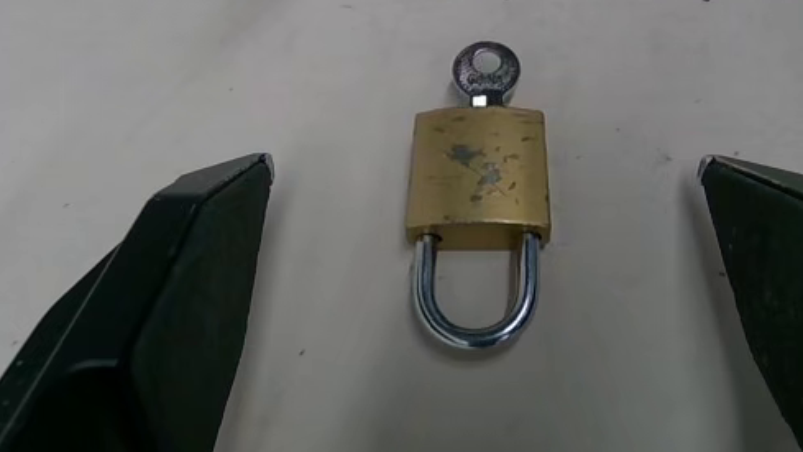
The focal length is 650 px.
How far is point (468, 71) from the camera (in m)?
0.12
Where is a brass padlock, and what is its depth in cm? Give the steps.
Pixel: (480, 196)
Edge pixels: (409, 194), (547, 194)
Apparent size = 547 − 409 = 138 px
True size ≈ 2.2 cm
Distance = focal length × true size ÷ apparent size = 650 × 2.2 ÷ 138 = 10.4 cm
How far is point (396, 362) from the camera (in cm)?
9.5
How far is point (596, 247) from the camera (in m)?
0.10
